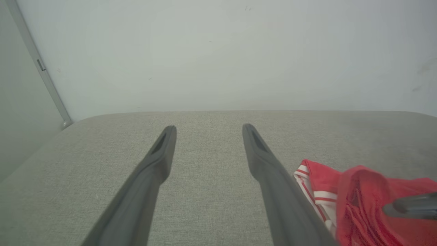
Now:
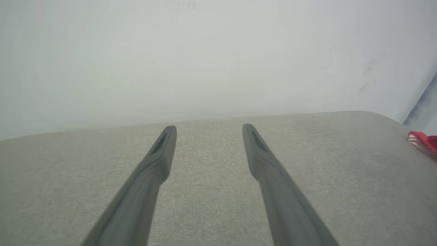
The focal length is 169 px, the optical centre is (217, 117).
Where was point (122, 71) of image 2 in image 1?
[186, 65]
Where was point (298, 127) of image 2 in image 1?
[346, 120]
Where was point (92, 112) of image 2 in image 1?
[158, 99]
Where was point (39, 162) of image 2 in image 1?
[134, 131]
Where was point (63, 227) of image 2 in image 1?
hidden
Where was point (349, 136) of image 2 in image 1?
[398, 132]
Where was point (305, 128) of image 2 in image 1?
[352, 122]
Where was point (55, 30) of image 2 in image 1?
[138, 31]
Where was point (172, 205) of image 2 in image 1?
[241, 167]
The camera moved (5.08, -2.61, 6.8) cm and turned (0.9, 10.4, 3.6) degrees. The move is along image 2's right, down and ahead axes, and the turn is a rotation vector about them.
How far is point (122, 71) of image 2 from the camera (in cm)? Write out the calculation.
Same point in image 1: (186, 65)
Lens distortion: small
Without the rotation = (186, 65) rotated by (-0.9, -10.4, -3.6) degrees = (150, 68)
Shift in x = 150 − 122 = 28 px
Pixels from centre = 150 − 217 = -67 px
Depth = (focal length × move right − pixels from centre × move ahead) ÷ shift = (169 × 5.08 − (-67) × 6.8) ÷ 28 = (858.52 − (-455.6)) ÷ 28 = 1314.12 ÷ 28 = 46.9 cm
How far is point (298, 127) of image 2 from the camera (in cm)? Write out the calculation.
Same point in image 1: (346, 120)
Lens distortion: small
Without the rotation = (346, 120) rotated by (-0.9, -10.4, -3.6) degrees = (303, 116)
Shift in y = 116 − 127 = -11 px
Pixels from centre = 116 − 117 = -1 px
Depth = (focal length × move down − pixels from centre × move ahead) ÷ shift = (169 × (-2.61) − (-1) × 6.8) ÷ (-11) = (-441.09 − (-6.8)) ÷ (-11) = -434.29 ÷ (-11) = 39.5 cm
